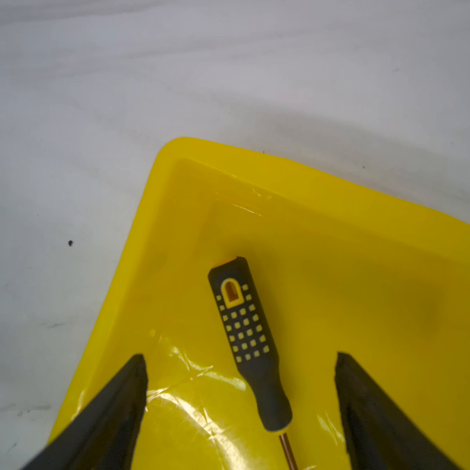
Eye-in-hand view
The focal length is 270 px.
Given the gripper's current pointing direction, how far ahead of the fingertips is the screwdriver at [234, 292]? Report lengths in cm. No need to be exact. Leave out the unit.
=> 6
